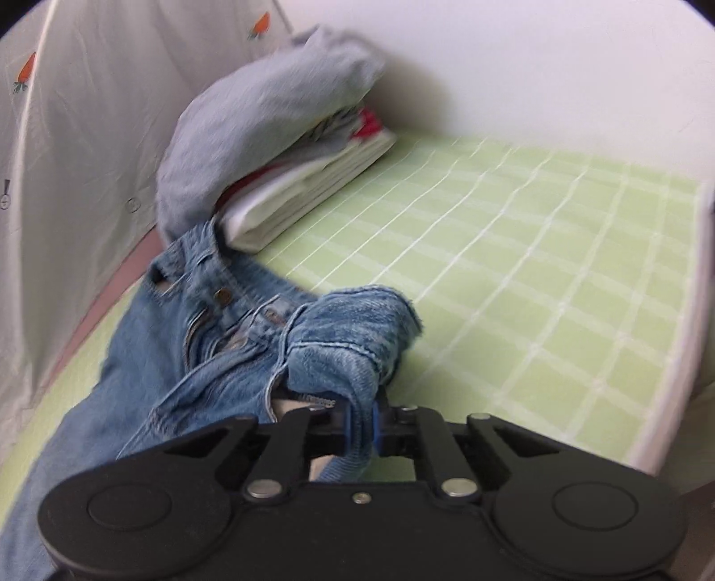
I'd like to know which is nearer the camera: the white wall at (558, 67) or the point at (188, 156).
=> The white wall at (558, 67).
Is the point at (314, 133) or the point at (636, 185) the nearer one?
=> The point at (636, 185).
Camera distance of the point at (448, 289)? No need to be exact.
=> 22 centimetres.
For this image, determine the depth of the point at (482, 389). No need to be exact.
=> 17 centimetres.
Tell me the distance from the viewpoint to the point at (428, 349). No need to be exact.
=> 20 centimetres.
How far does the camera sit from the point at (173, 95)? No need to be exact.
=> 42 centimetres.
How far is it from the white wall at (558, 67) over to the point at (482, 389)? No need to be exact.
=> 35 centimetres.
